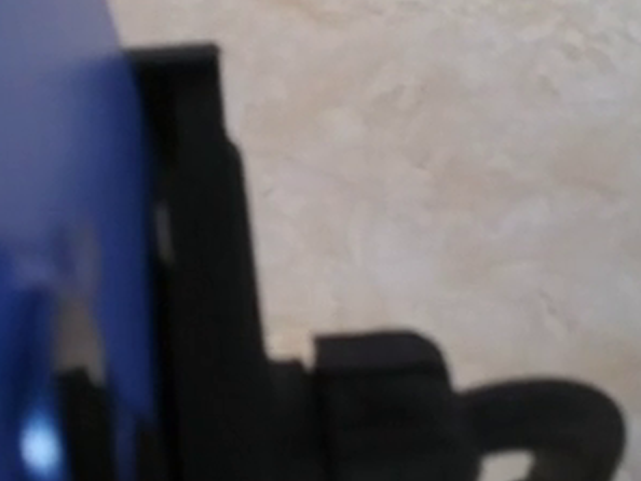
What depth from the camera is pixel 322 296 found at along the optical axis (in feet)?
1.171

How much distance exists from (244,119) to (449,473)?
311mm

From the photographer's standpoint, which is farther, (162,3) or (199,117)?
(162,3)

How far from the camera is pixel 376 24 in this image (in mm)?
419

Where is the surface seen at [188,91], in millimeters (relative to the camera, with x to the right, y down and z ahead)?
(-15, -17, 123)

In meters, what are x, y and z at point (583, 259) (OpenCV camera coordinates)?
(0.083, 0.006, 0.345)

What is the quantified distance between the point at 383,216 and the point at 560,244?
59mm

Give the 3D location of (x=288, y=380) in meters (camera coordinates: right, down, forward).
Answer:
(-0.003, 0.014, 0.109)

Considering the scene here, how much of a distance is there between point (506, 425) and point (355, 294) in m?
0.238

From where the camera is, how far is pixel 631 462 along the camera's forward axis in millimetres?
307

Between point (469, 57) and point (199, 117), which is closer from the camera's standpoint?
point (199, 117)

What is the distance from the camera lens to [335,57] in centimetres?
41.4

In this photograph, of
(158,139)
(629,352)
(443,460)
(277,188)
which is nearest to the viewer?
(443,460)

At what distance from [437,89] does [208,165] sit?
11.30 inches

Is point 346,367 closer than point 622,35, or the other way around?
point 346,367

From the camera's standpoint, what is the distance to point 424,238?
1.186 ft

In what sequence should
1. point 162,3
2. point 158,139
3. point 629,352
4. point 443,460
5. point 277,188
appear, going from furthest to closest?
point 162,3, point 277,188, point 629,352, point 158,139, point 443,460

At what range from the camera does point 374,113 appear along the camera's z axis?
395 millimetres

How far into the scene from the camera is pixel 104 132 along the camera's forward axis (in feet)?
0.326

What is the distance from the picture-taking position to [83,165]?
0.087m

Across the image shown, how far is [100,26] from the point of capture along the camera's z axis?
0.106 metres
